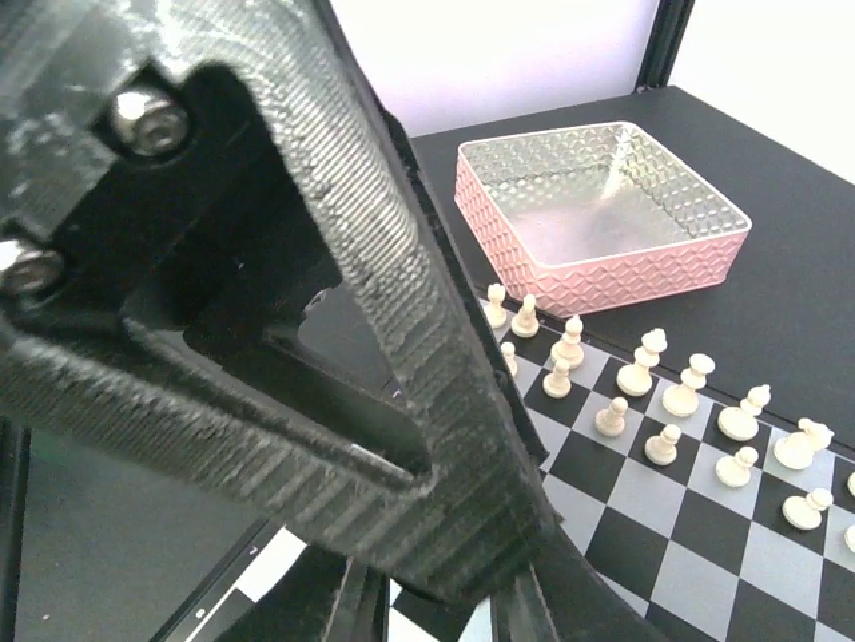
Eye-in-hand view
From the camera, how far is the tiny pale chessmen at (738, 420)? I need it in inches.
about 11.1 in

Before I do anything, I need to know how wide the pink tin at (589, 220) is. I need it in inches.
about 7.5 in

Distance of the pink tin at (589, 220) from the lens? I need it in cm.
about 44.5 cm

